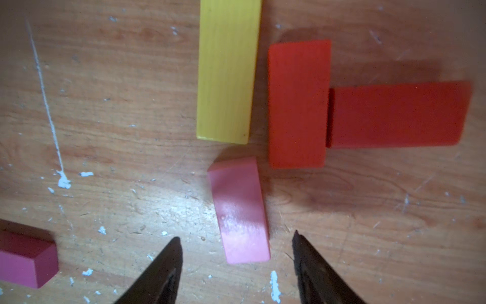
(1) left or right for the orange block seen at (299,61)
Use a full sentence.
Solution: To line up with the orange block seen at (299,61), the gripper must shift right.
(2) End effector frame, image vertical: up or down toward the yellow block seen at (230,18)? Use a full sentence.
Solution: To face the yellow block seen at (230,18) head-on, the arm should shift in its camera frame up.
(3) For a straight-on approach to the adjoining pink block seen at (233,175), what lateral and vertical repositioning does the gripper need first? Use a full sentence.
Solution: The in-plane displacement between the gripper axis and the adjoining pink block seen at (233,175) amounts to 4 mm to the left and 29 mm up.
(4) With 72 mm more along my pointing direction, would I still be short of the orange block seen at (299,61)?
Solution: No.
(5) Does the hand have to go higher or lower in its camera image to point at the orange block seen at (299,61)? Use a full sentence.
Solution: Pointing the TCP at the orange block seen at (299,61) means moving it in the image up.
